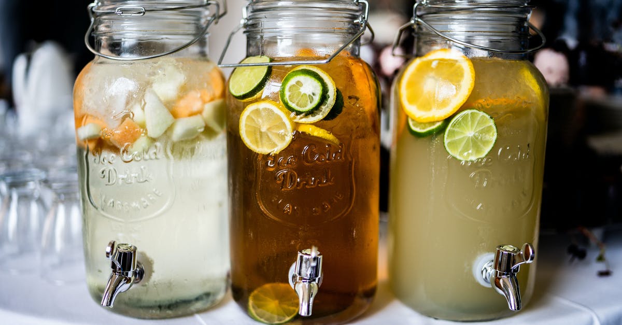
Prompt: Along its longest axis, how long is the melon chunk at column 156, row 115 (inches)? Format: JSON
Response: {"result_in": 1.8}

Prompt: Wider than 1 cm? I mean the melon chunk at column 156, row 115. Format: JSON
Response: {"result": true}

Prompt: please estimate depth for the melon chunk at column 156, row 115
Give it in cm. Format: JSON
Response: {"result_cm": 79.6}

